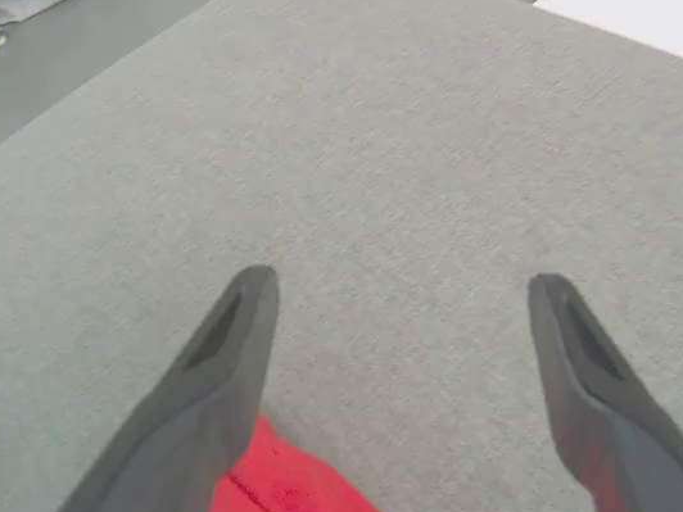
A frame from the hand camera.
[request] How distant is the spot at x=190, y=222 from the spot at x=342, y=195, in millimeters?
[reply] 100 millimeters
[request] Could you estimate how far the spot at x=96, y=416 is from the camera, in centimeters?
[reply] 34.9 centimeters
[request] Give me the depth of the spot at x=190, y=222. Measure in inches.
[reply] 16.0 inches
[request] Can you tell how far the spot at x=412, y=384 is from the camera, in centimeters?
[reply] 30.1 centimeters
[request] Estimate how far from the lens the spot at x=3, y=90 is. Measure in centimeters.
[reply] 150.9 centimeters
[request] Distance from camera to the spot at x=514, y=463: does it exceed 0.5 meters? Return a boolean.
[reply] false
